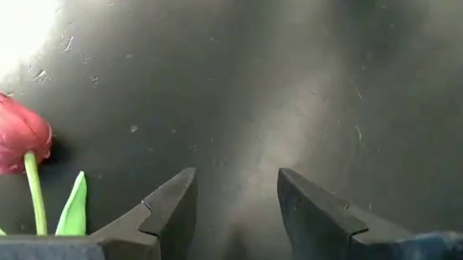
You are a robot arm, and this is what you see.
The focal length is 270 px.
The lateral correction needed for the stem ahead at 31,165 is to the left.
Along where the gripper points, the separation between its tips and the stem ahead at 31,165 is 3 cm.
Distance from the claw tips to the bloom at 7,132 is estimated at 11 cm.
